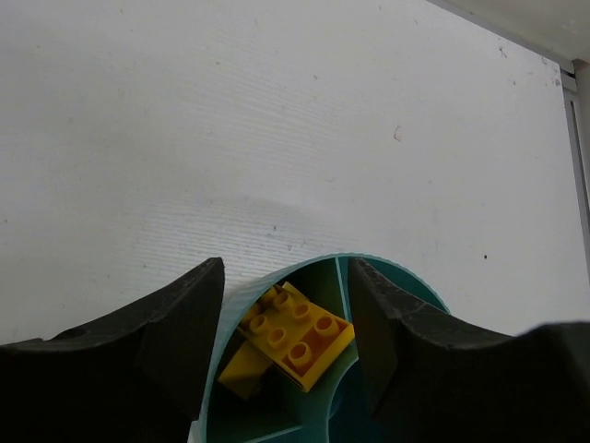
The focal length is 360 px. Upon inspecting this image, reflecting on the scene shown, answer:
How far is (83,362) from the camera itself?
5.3cm

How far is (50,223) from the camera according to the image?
220 mm

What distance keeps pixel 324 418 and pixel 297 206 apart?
0.172 m

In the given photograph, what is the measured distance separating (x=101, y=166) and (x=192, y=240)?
3.01 inches

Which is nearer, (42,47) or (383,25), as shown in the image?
(42,47)

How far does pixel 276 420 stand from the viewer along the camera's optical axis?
0.549 feet

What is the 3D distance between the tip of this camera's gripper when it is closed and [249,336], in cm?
4.8

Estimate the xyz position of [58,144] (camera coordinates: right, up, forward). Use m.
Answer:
(-0.155, 0.053, 0.231)

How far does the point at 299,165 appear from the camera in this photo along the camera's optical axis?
0.968ft

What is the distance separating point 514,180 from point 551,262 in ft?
0.322

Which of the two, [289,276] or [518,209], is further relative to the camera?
[518,209]

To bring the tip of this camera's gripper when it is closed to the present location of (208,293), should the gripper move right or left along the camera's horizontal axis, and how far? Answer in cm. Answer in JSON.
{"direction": "left", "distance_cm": 2.5}

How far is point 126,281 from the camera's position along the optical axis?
229 millimetres

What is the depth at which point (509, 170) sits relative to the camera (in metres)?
0.395

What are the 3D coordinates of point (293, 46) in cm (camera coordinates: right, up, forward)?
(-0.4, 16.0, 31.9)

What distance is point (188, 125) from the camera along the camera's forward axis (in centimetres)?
26.6

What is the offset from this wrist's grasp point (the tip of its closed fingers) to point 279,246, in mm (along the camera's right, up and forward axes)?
(-8, 1, 124)

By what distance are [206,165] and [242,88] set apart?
7.5 cm

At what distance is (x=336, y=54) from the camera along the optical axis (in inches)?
13.20

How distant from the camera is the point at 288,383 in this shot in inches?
6.84

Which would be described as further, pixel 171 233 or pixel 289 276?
pixel 171 233

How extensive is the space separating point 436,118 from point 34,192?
0.351m

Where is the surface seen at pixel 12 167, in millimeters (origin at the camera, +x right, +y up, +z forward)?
(-175, 36, 219)

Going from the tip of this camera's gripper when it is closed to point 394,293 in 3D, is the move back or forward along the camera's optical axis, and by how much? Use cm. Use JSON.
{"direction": "back", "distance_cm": 4.7}

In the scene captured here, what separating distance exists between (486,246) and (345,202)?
162mm

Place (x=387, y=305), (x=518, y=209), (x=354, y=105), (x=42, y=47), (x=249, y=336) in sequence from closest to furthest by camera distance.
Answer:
(x=387, y=305)
(x=249, y=336)
(x=42, y=47)
(x=354, y=105)
(x=518, y=209)

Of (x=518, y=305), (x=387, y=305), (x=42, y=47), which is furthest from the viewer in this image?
(x=518, y=305)
